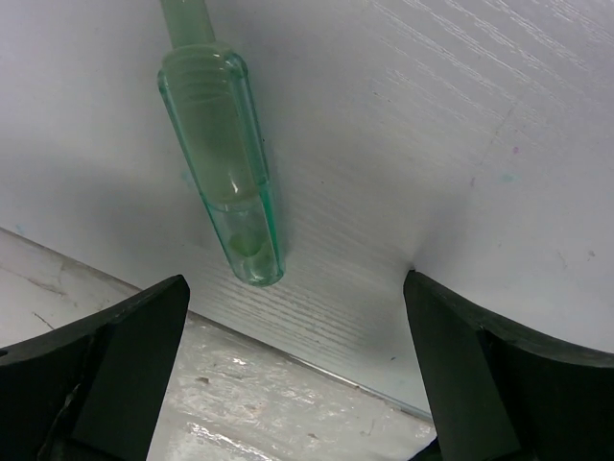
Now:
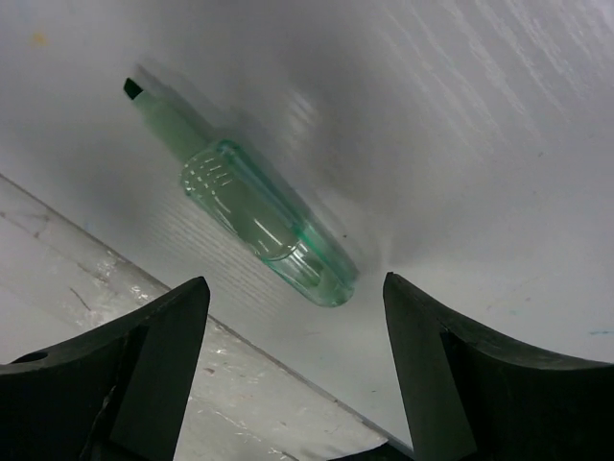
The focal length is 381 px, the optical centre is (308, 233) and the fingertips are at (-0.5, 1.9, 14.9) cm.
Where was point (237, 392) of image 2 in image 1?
[243, 403]
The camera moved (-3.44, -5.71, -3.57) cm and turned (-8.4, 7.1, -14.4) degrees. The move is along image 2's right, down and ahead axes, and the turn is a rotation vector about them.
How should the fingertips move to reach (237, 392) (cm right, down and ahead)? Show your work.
Same point in image 1: (243, 403)
Lens distortion: small
Without the rotation = (243, 403) rotated by (8.4, -7.1, 14.4) degrees = (165, 318)
Parallax in y = 318 - 392 = -74 px
Pixels from centre = 318 - 233 = 85 px
Depth = (focal length * move down - pixels from centre * move ahead) / parallax = (381 * (-5.71) - 85 * (-3.57)) / (-74) = (-2175.51 - (-303.45)) / (-74) = -1872.06 / (-74) = 25.3 cm
Right of the camera = (x - centre x) * depth / focal length = (237 - 308) * 25.3 / 381 = -4.7 cm
Down from the camera = (y - centre y) * depth / focal length = (392 - 233) * 25.3 / 381 = 10.6 cm
From the fingertips = (right, down, depth) - fingertips = (-4.7, 10.6, 25.3) - (-0.5, 1.9, 14.9) = (-4.2, 8.7, 10.4) cm
Between the fingers? no
